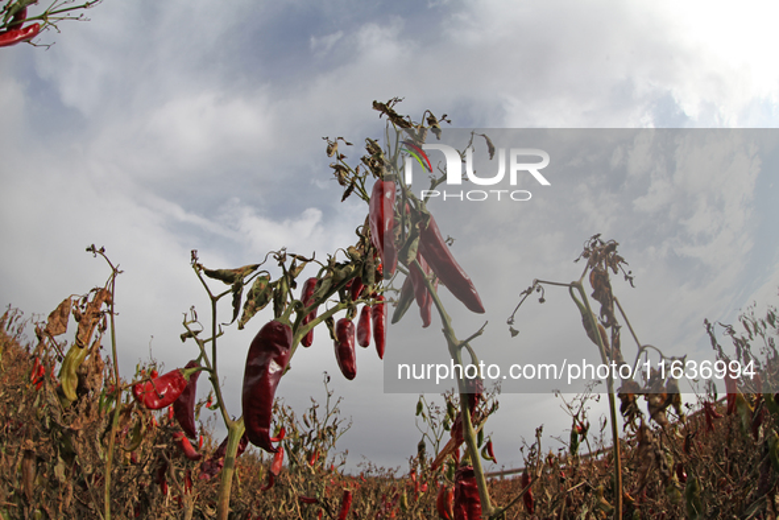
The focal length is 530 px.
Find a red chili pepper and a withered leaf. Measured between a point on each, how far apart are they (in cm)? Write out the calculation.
Red chili pepper: at (264, 379), depth ~ 55.0 cm
Withered leaf: at (231, 273), depth ~ 55.3 cm
Difference across the image ~ 11.4 cm
Depth difference = 55.3 - 55.0 = 0.3 cm
Total distance = sqrt(difference across the image**2 + depth difference**2) = sqrt(11.4**2 + 0.3**2) = 11.4 cm
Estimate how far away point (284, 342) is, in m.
0.552
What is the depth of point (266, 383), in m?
0.550
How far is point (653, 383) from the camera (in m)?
0.490
